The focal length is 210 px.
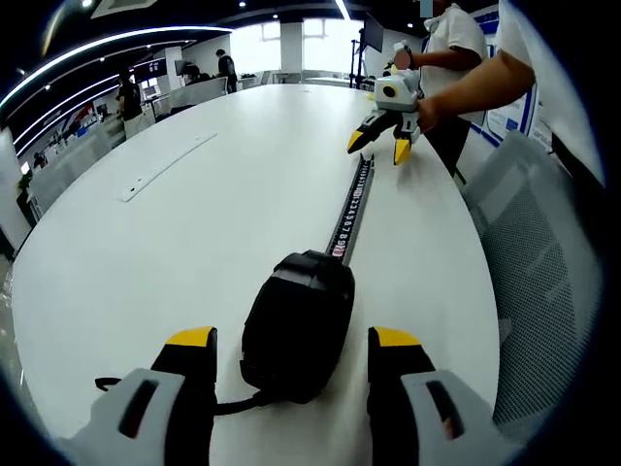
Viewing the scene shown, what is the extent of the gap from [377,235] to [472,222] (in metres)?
0.187

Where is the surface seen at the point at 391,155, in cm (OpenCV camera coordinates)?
(18.6, -16.9, 37.3)

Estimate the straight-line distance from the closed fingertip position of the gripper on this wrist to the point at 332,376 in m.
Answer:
0.047

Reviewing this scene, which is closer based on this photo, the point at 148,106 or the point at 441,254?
the point at 441,254

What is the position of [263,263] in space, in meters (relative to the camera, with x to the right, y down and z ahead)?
(-0.037, 0.025, 0.192)

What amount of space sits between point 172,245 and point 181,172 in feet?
0.621

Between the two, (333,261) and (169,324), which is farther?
(169,324)

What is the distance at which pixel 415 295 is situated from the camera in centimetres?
16.7

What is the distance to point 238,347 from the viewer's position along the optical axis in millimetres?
137

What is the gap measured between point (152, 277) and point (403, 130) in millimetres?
413

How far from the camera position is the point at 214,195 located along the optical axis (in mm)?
265

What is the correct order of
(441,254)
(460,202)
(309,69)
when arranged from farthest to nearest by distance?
(309,69), (460,202), (441,254)

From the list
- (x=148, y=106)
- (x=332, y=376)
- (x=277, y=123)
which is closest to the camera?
(x=332, y=376)

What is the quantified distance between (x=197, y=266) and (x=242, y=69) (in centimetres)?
649.0

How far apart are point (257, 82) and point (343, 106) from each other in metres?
5.270

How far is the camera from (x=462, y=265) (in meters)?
0.188

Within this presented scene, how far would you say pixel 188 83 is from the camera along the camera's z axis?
2151mm

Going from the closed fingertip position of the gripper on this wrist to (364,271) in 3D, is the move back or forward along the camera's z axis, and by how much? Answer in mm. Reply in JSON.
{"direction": "forward", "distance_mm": 71}

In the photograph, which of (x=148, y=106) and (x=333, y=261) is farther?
(x=148, y=106)

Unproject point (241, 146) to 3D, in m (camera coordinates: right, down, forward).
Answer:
(-0.127, -0.190, 0.385)

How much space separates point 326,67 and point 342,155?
17.860 ft

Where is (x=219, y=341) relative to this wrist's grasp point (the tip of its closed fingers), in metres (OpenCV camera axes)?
(-0.069, 0.024, 0.023)

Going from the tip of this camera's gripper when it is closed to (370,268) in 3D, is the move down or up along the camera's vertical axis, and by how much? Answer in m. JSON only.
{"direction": "up", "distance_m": 0.028}

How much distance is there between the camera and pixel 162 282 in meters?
0.170

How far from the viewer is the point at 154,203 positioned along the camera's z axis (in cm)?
25.9

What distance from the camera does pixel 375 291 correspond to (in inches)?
6.76

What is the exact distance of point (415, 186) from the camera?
0.295m
